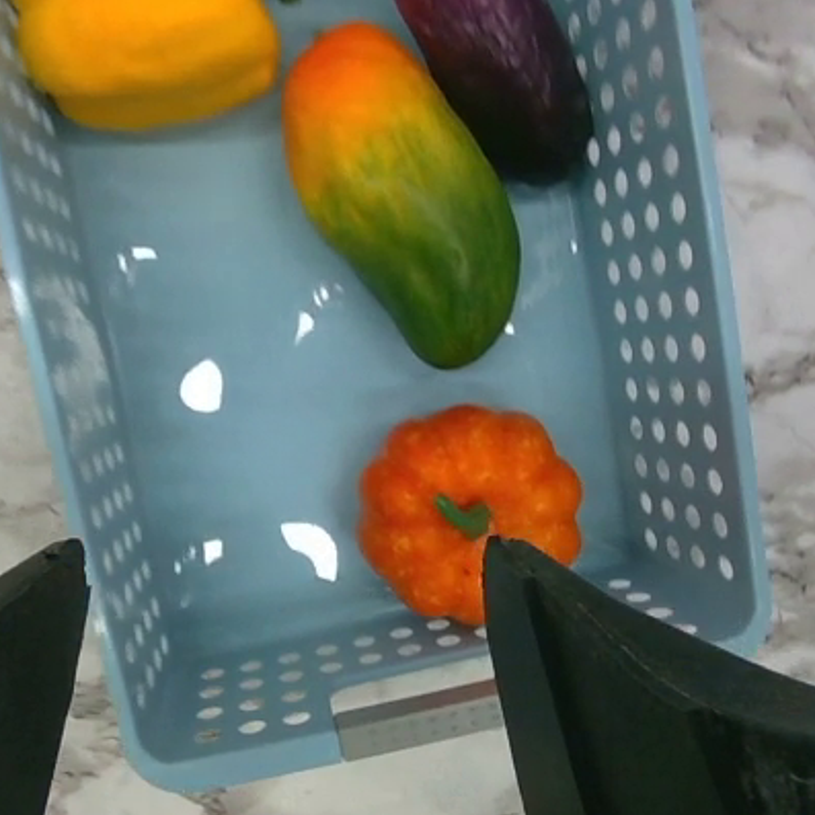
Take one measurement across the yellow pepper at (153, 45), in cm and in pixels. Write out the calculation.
Physical span ≈ 8.2 cm
Edge pixels: (19, 45), (280, 45)
Span in pixels = 280 − 19 = 261 px
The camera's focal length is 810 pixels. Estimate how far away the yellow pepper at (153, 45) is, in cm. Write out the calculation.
Distance from the camera = focal length × physical span ÷ span in pixels = 810 × 8.2 ÷ 261 = 25.4 cm
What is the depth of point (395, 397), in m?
0.32
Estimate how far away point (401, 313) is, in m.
0.28
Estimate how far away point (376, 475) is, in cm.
28.7
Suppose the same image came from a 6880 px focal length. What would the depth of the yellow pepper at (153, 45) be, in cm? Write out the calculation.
Distance from the camera = focal length × physical span ÷ span in pixels = 6880 × 8.2 ÷ 261 = 216.2 cm
